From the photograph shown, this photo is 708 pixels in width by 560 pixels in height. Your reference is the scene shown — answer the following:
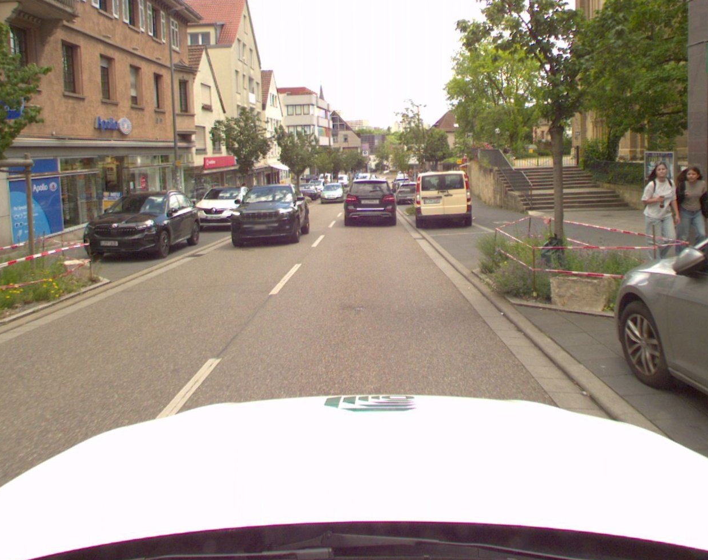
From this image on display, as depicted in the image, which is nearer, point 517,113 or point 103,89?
point 103,89

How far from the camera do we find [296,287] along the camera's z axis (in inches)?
332

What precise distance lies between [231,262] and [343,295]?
186 inches

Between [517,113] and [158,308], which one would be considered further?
[517,113]

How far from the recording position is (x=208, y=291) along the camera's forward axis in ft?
28.1

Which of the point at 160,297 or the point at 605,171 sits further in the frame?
the point at 605,171

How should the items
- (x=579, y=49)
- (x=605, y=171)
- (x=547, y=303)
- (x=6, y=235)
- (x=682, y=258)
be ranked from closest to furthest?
1. (x=682, y=258)
2. (x=547, y=303)
3. (x=579, y=49)
4. (x=6, y=235)
5. (x=605, y=171)

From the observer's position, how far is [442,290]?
7982 mm

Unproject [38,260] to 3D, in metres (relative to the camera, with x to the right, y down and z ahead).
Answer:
(-5.05, -0.35, 8.99)

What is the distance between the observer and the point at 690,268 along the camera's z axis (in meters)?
3.53

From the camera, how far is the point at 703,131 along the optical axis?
32.8 feet

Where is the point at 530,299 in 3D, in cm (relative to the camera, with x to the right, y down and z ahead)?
(222, 21, 705)

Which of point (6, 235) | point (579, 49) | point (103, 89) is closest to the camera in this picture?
point (579, 49)

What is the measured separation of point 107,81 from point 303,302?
1618cm

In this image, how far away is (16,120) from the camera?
312 inches

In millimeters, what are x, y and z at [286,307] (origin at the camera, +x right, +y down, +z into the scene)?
(-850, 306, 7165)

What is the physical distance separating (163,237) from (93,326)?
6506 mm

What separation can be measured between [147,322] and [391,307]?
2941 mm

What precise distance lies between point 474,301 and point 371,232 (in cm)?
1025

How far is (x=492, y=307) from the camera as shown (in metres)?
6.98

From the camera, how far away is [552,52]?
7334 mm

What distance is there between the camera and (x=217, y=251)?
46.1 feet

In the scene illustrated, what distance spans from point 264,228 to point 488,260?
23.7ft
